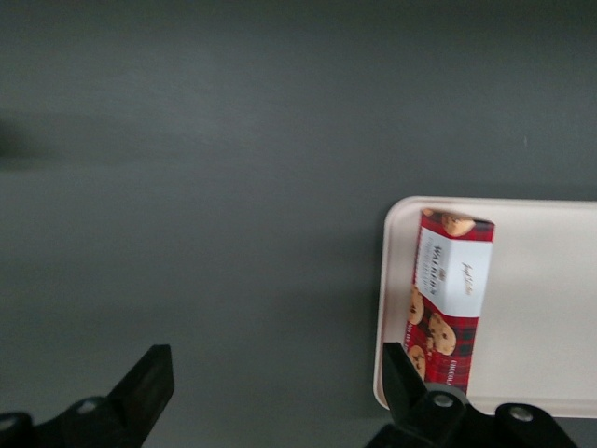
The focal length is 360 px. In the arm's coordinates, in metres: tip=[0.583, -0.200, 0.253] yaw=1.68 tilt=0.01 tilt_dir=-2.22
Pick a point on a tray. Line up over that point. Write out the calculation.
Tray: pixel (551, 308)
Where the gripper would land: (291, 242)
Error right in the picture ≈ 0.293 m
Error up in the picture ≈ -0.078 m
Picture right, in the arm's axes = (cos(yaw), sin(yaw)) = (cos(1.68), sin(1.68)) = (-0.109, 0.994)
Picture up, in the arm's axes = (-sin(yaw), cos(yaw)) = (-0.994, -0.109)
Move = error right × picture right + error up × picture up = 0.293 × (-0.109, 0.994) + (-0.078) × (-0.994, -0.109) = (0.046, 0.300) m
Target = tip + move = (0.583, -0.200) + (0.046, 0.300) = (0.629, 0.100) m
Distance to move = √(0.046² + 0.300²) = 0.304 m
Lined up already (within 0.02 m)? 0.304 ≥ 0.02, so no
